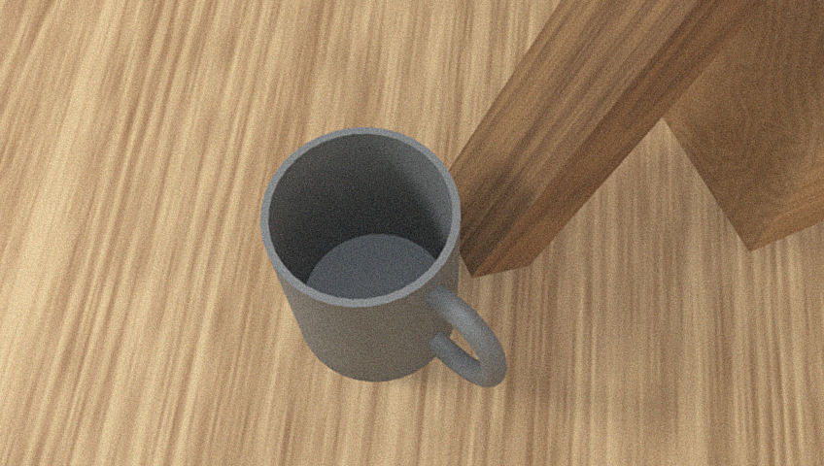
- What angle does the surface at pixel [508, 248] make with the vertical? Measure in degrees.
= 0
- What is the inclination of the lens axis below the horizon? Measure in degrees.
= 65
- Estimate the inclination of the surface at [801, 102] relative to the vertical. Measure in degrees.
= 0
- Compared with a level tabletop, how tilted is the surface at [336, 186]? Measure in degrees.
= 90
